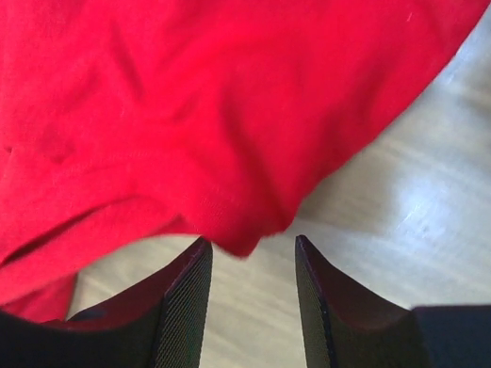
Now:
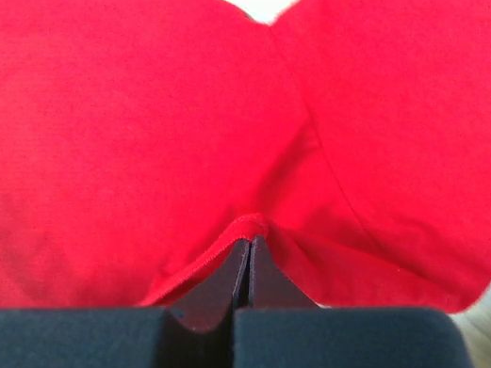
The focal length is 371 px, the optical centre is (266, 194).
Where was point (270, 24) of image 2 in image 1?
out of view
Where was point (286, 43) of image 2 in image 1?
out of view
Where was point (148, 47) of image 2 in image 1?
out of view
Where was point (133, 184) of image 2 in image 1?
out of view
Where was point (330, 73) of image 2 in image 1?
out of view
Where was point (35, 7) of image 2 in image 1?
out of view
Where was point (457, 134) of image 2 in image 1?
out of view
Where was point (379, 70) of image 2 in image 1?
out of view
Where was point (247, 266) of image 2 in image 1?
on the gripper
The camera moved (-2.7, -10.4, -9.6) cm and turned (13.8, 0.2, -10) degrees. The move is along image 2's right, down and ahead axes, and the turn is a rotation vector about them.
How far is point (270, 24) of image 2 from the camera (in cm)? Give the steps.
Match in image 1: out of view, so can't triangulate
Depth ≈ 22.7 cm
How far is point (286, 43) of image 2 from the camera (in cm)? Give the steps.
Match in image 1: out of view, so can't triangulate
Depth ≈ 22.5 cm
